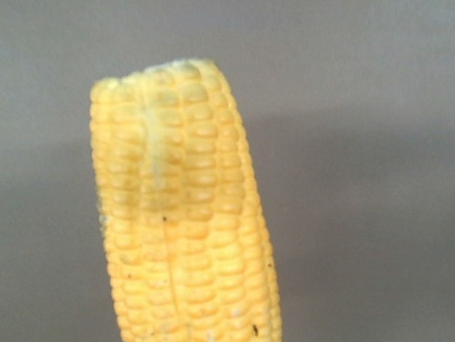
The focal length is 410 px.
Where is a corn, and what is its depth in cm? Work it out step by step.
Position in the image: (188, 246)
Opposite edges: (110, 280), (272, 253)
Apparent size = sqrt((272 - 110)^2 + (280 - 253)^2) = 164 px
Physical size ≈ 4.3 cm
Depth = focal length * physical size / apparent size = 410 * 4.3 / 164 = 10.8 cm
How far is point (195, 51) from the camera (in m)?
0.226
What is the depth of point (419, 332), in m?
0.286
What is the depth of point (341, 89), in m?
0.238
